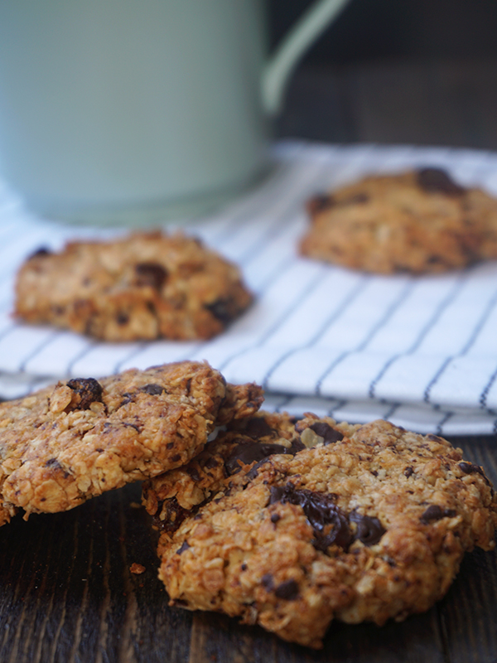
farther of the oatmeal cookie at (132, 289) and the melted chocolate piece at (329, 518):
The oatmeal cookie
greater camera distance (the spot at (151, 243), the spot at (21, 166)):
The spot at (21, 166)
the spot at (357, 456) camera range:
226 mm
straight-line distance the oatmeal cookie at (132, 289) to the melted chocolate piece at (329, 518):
114 mm
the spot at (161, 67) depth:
351 mm
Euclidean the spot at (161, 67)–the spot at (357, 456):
181 mm
